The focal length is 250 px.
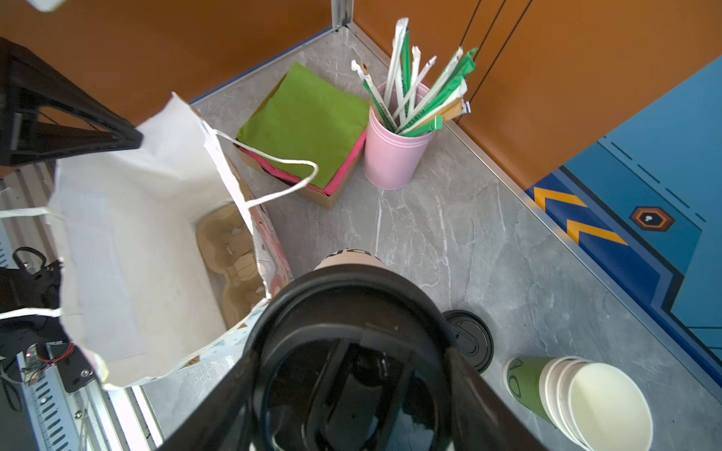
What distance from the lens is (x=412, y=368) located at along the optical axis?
0.080 m

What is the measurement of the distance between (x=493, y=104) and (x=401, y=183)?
0.767ft

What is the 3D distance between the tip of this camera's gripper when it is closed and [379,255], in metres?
0.372

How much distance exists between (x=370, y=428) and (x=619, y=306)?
0.603 m

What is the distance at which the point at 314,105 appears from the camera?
0.506 metres

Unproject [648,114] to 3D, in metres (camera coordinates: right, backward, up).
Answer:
(0.386, -0.329, 0.126)

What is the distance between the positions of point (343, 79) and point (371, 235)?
36.0cm

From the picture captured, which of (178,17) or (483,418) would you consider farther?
(178,17)

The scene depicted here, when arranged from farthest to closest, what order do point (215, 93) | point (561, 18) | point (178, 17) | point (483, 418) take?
point (215, 93)
point (178, 17)
point (561, 18)
point (483, 418)

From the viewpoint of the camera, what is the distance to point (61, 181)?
0.199 m

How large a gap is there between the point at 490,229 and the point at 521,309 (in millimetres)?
141

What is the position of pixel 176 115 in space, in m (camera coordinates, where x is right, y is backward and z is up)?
(-0.160, -0.231, 0.087)

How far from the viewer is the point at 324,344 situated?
0.084m

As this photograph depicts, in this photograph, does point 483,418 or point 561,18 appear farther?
point 561,18

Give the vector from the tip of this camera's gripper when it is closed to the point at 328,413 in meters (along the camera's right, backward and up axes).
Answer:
(-0.007, 0.010, -0.011)

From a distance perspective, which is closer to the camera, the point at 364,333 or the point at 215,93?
the point at 364,333

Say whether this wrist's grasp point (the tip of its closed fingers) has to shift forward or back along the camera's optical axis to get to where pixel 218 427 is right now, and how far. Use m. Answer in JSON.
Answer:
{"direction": "back", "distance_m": 0.029}

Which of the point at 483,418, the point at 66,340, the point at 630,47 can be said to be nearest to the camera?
the point at 483,418

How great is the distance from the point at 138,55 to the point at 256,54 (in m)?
0.239

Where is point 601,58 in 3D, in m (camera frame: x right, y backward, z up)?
(0.331, -0.336, 0.198)

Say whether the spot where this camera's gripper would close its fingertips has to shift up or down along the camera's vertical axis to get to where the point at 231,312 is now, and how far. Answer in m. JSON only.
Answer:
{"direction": "down", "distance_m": 0.080}

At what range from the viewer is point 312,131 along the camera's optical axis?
0.487 m

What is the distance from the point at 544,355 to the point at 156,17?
0.867m

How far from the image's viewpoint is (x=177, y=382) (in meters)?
0.387

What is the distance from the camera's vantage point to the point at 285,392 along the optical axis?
8.6cm

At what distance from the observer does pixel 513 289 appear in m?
0.452

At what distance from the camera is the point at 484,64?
0.466 metres
